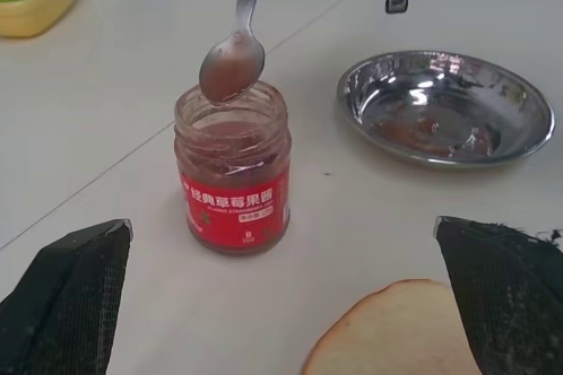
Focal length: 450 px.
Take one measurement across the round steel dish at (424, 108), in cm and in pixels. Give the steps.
Real size: about 14.1 cm
Opposite edges: (338, 101), (554, 119)
Size in pixels = sqrt((554 - 338)^2 + (119 - 101)^2) = 217 px
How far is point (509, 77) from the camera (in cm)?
32.4
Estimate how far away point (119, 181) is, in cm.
30.1
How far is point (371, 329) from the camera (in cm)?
20.4
